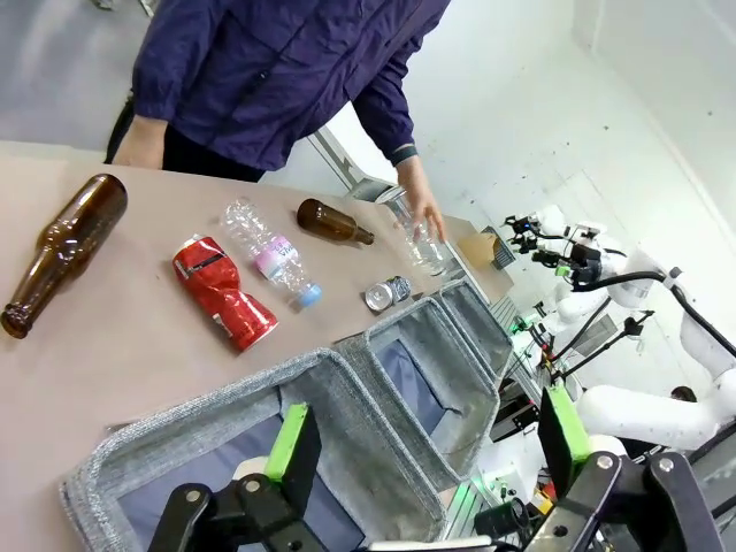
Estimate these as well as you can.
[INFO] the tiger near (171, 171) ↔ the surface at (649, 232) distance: not found
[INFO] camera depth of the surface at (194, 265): 39.7 cm
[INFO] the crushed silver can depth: 72.5 cm
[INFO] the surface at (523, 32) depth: 287.2 cm
